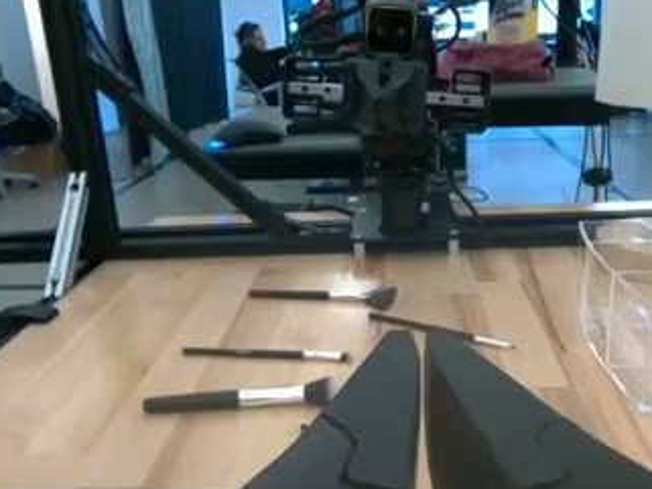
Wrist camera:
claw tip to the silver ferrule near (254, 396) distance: 37.8 centimetres
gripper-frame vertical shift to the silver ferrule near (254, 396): Down by 20.8 centimetres
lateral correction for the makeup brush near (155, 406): Left
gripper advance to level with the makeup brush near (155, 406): 30.1 centimetres
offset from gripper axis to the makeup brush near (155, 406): Left by 15.6 centimetres; down by 21.4 centimetres
